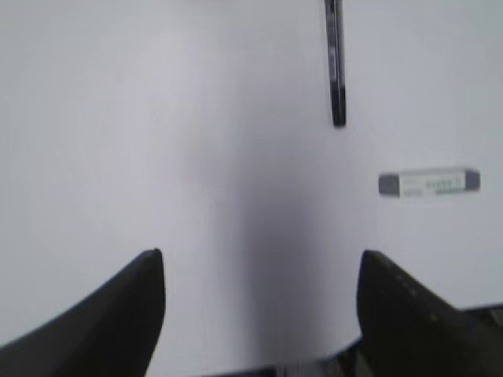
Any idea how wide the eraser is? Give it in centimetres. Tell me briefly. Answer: I'd estimate 1.8 cm.
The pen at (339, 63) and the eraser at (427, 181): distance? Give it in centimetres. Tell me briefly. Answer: 9.8 cm or so.
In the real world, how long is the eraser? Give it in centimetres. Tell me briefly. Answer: My estimate is 6.7 cm.
